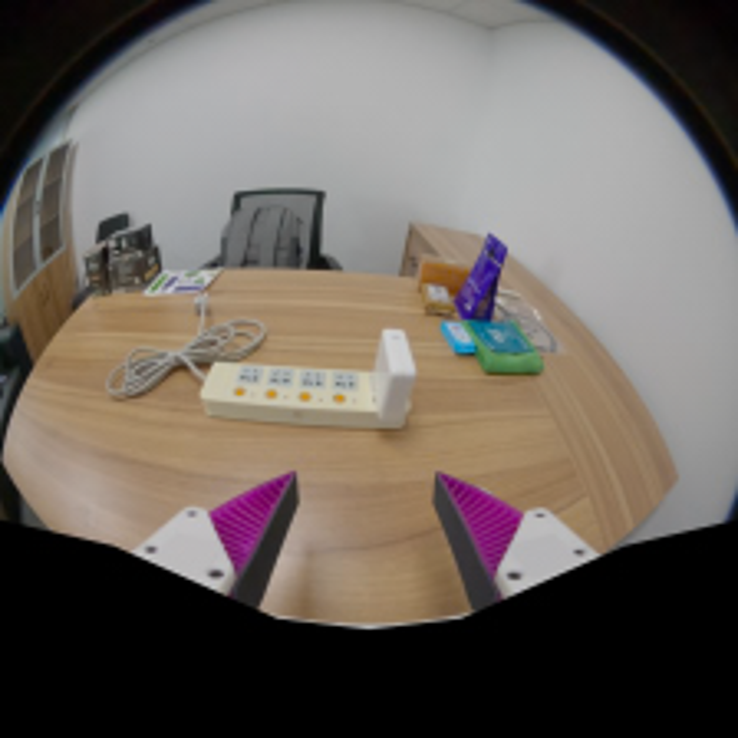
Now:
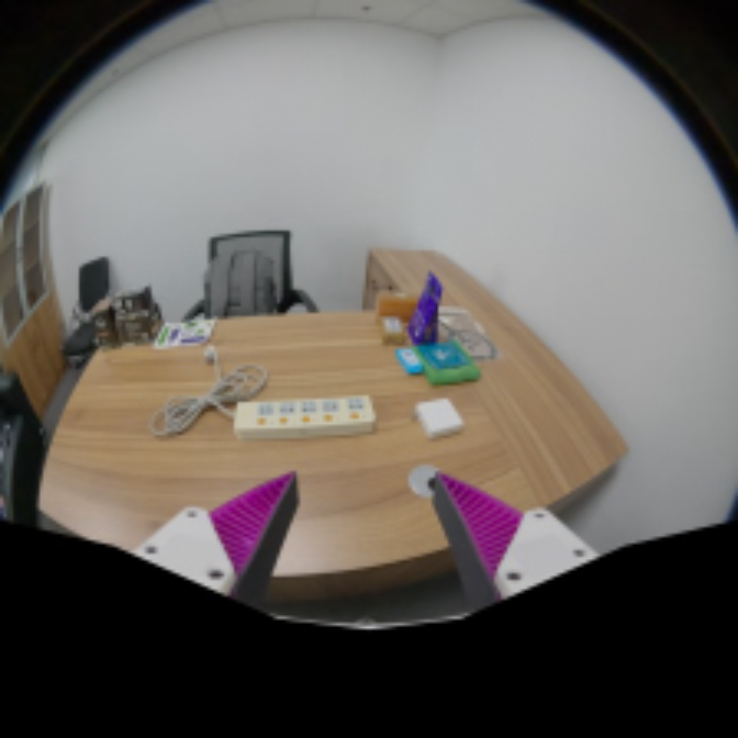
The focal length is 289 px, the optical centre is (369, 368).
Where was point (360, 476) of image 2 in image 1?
[377, 494]
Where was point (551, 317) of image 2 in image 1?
[611, 317]
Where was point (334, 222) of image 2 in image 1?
[374, 193]
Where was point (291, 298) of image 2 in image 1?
[319, 264]
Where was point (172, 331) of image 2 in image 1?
[170, 278]
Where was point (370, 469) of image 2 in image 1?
[393, 485]
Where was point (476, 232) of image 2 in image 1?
[529, 216]
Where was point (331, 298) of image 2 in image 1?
[363, 275]
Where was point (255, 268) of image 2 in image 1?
[280, 226]
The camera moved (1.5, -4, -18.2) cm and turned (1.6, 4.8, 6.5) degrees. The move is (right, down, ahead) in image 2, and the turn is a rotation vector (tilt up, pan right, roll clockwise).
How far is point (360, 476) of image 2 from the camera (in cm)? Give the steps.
Same point in image 1: (377, 494)
Lens distortion: too large to triangulate
Estimated depth ≈ 47.0 cm
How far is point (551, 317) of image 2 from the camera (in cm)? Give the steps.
Same point in image 1: (611, 317)
Lens distortion: too large to triangulate
Estimated depth ≈ 93.2 cm
